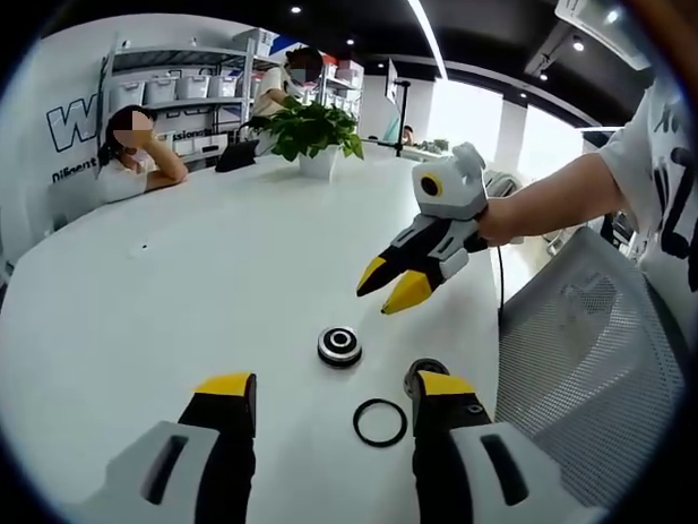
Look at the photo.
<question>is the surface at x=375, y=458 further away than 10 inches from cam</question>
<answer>Nope.</answer>
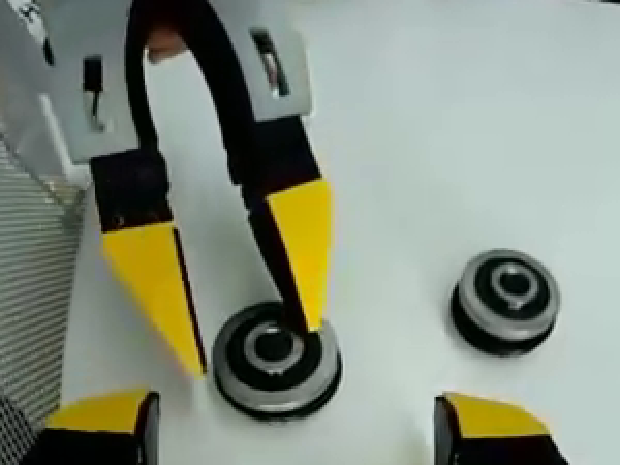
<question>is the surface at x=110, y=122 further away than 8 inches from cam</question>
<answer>Nope.</answer>
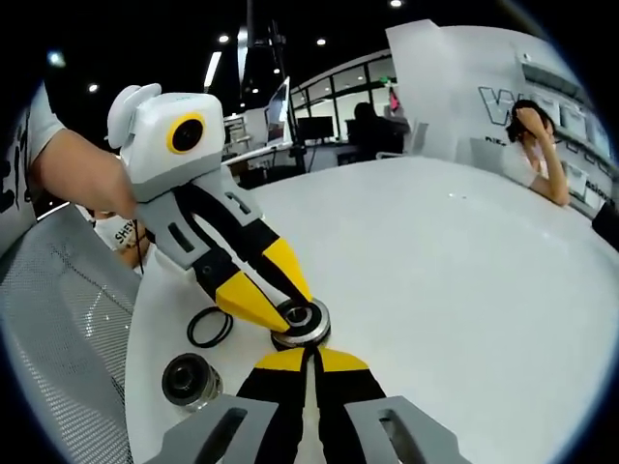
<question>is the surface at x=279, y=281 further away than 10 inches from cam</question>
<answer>Nope.</answer>
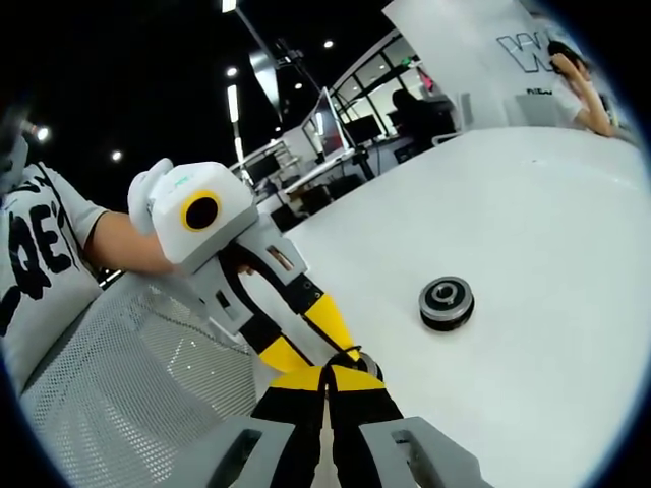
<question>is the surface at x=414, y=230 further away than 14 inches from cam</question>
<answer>Nope.</answer>
